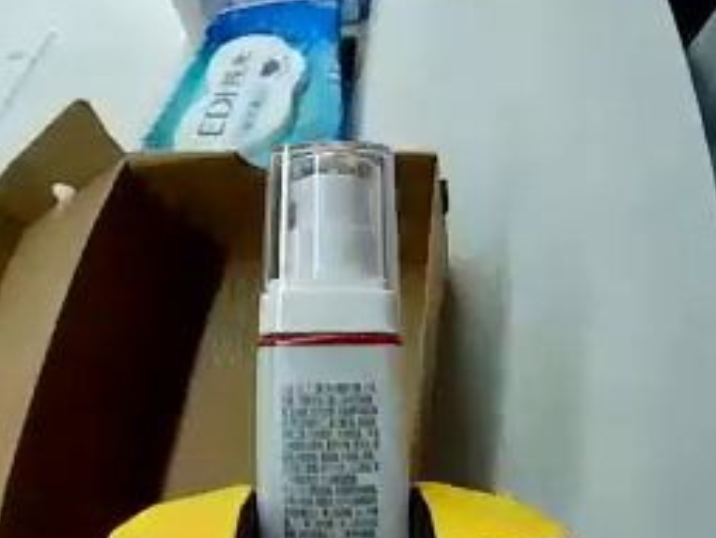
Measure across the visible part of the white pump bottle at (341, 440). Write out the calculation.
Physical span ≈ 2.8 cm
Edge pixels: (255, 440), (410, 440)
Span in pixels = 410 − 255 = 155 px
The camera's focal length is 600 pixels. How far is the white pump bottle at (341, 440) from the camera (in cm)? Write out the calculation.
Distance from the camera = focal length × physical span ÷ span in pixels = 600 × 2.8 ÷ 155 = 10.8 cm
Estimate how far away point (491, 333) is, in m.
0.288
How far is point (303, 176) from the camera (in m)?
0.120
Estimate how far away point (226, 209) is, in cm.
29.7
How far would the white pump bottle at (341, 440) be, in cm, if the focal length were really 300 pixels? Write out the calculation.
Distance from the camera = focal length × physical span ÷ span in pixels = 300 × 2.8 ÷ 155 = 5.4 cm
